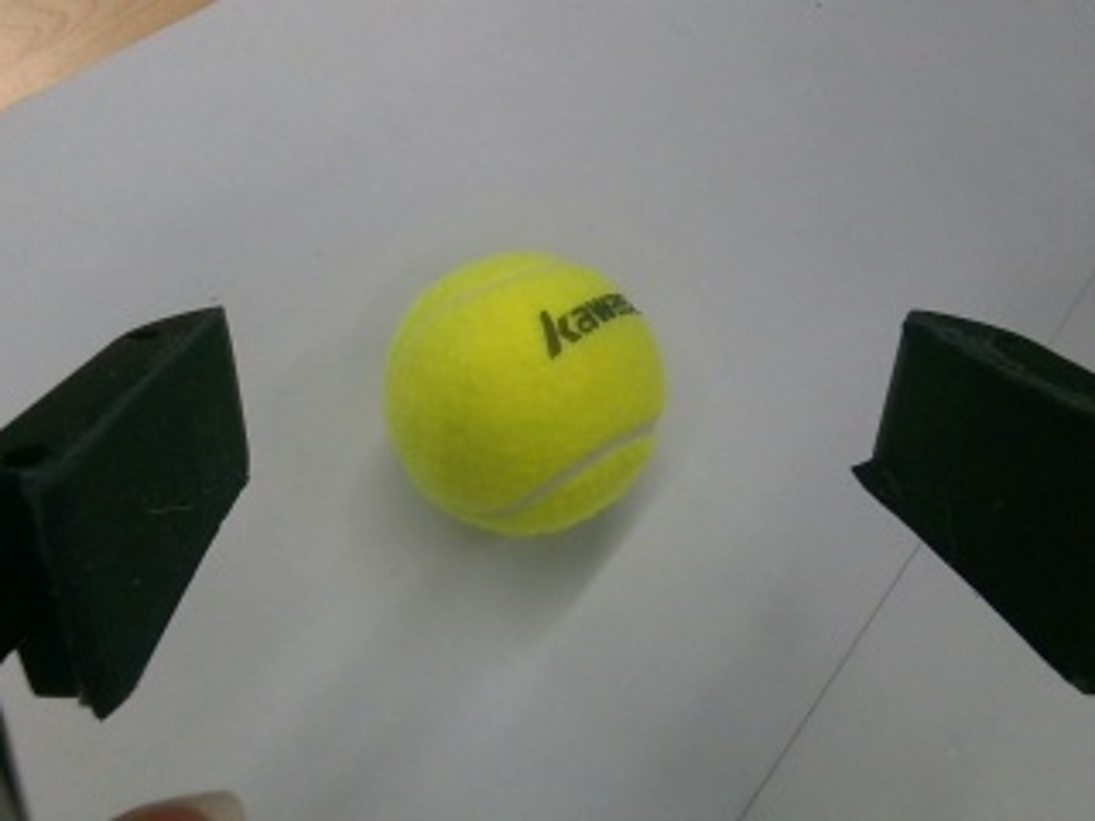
The tennis ball is roughly 60 millimetres across.
The distance between the camera and the tennis ball comes out to 147 millimetres.
